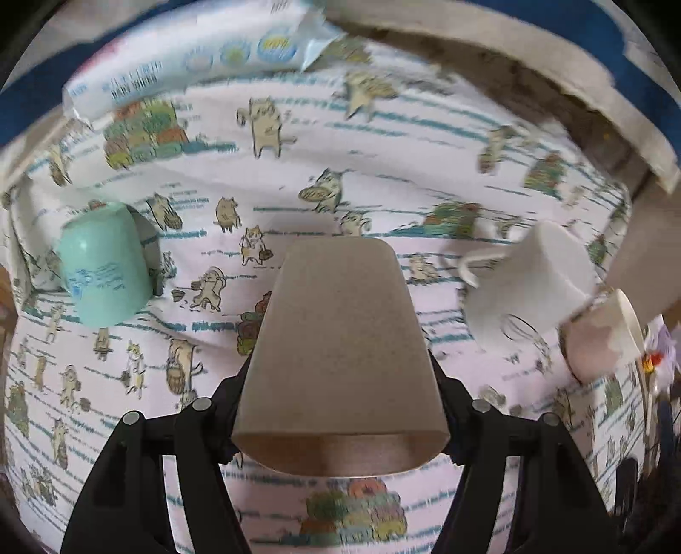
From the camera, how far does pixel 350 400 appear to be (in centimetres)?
6.4

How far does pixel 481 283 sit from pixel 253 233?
0.725 ft

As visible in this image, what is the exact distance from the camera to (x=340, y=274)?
0.357ft

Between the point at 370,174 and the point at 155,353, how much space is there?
0.745ft

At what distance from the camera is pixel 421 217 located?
0.268 metres

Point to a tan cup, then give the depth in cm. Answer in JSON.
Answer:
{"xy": [340, 362], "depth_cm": 7.4}

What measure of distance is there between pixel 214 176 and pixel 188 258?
85mm

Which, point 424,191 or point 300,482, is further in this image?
point 424,191

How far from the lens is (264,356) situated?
79 millimetres

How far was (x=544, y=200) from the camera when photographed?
0.811ft

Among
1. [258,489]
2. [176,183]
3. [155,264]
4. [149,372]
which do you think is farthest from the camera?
[155,264]

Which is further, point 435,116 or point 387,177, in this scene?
point 387,177

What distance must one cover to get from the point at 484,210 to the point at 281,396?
0.925ft

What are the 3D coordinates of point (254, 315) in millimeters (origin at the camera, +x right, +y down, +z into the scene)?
(-68, 24, 201)

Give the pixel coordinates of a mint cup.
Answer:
(104, 272)

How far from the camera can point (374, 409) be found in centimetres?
6.2

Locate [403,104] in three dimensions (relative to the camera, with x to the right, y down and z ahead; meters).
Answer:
(0.046, -0.129, 0.152)

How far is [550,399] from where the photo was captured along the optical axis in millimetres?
186

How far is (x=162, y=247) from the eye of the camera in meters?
0.222
